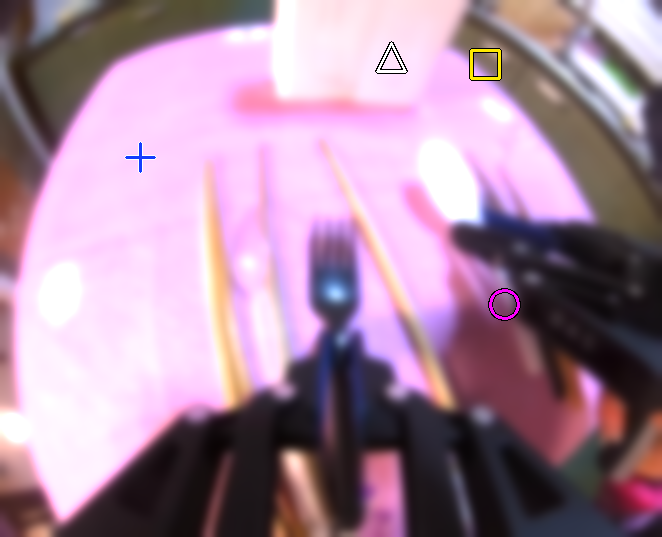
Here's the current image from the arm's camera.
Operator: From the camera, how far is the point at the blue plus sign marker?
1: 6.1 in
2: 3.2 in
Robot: 1
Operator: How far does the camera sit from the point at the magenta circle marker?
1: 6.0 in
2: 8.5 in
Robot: 1
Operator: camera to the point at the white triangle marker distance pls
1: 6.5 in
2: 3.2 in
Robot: 1
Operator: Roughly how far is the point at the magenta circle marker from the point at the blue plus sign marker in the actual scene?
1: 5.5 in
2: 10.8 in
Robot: 2
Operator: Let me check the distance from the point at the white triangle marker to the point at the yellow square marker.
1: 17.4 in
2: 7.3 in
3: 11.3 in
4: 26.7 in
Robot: 4
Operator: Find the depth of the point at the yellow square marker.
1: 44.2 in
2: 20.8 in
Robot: 2
